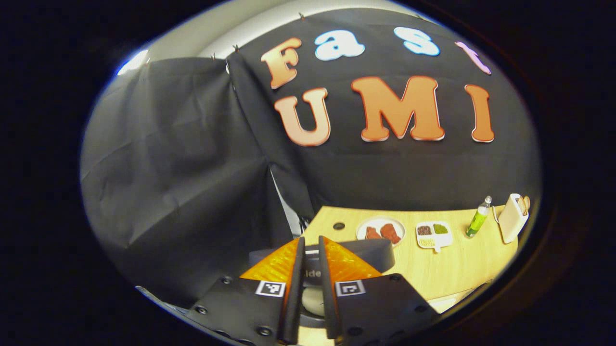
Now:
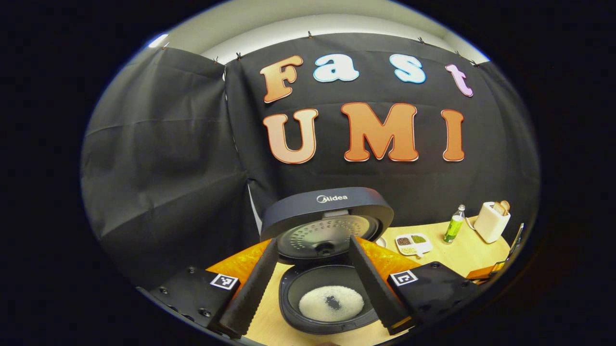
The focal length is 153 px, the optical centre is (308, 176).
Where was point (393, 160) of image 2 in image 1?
[416, 138]
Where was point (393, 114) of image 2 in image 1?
[411, 88]
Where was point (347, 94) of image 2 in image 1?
[356, 70]
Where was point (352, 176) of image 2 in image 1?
[372, 156]
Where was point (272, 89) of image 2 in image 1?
[276, 74]
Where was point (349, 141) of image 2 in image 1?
[365, 119]
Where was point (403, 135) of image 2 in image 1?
[425, 111]
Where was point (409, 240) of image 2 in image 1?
[430, 229]
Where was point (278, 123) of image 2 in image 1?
[289, 106]
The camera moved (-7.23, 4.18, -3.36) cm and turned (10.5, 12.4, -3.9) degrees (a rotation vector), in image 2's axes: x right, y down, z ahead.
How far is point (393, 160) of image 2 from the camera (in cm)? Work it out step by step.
Same point in image 1: (416, 138)
Lens distortion: too large to triangulate
Depth by eye ≈ 61.3 cm
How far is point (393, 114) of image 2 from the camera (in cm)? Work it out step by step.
Same point in image 1: (411, 88)
Lens distortion: too large to triangulate
Depth by eye ≈ 55.0 cm
